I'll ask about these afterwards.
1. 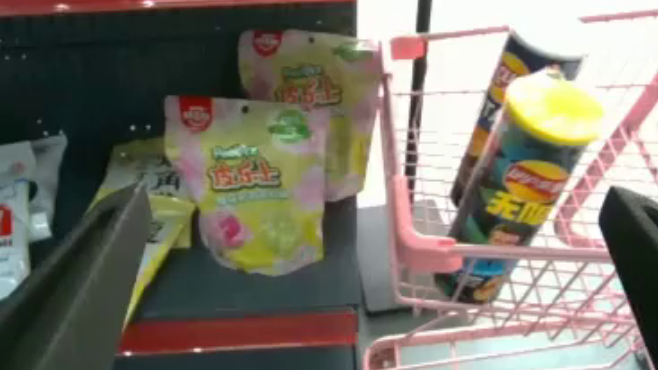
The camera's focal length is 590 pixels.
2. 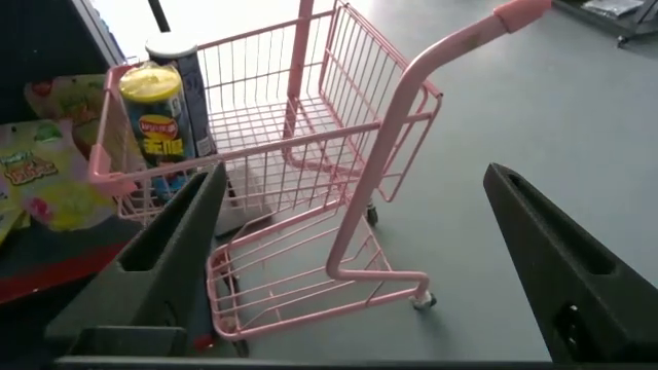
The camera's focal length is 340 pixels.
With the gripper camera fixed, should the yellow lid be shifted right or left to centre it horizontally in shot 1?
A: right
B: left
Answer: B
